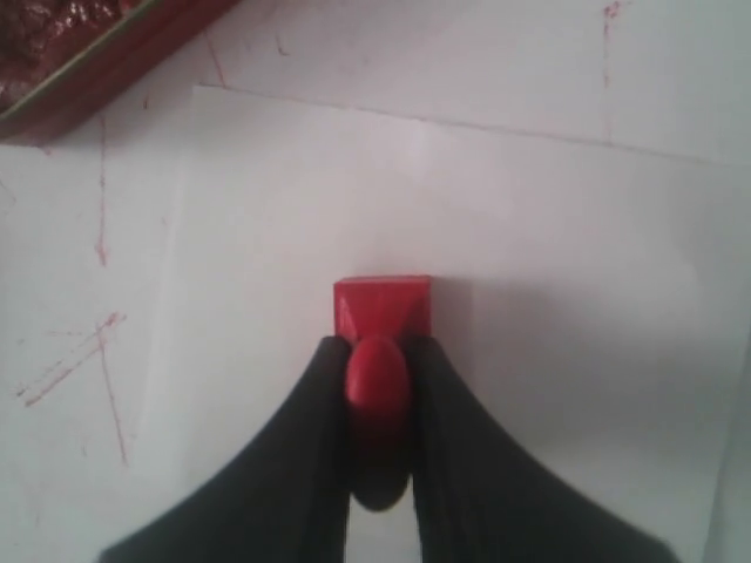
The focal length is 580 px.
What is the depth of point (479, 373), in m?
0.14
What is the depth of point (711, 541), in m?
0.13
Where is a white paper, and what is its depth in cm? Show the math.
Location: (590, 269)
Endpoints: (165, 285), (740, 371)
Size in the image = √((740 − 165)² + (371 − 285)²) = 581 px
Real size ≈ 13.6 cm
Distance = focal length × real size ÷ size in the image = 580 × 13.6 ÷ 581 = 13.6 cm
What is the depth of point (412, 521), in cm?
14.0
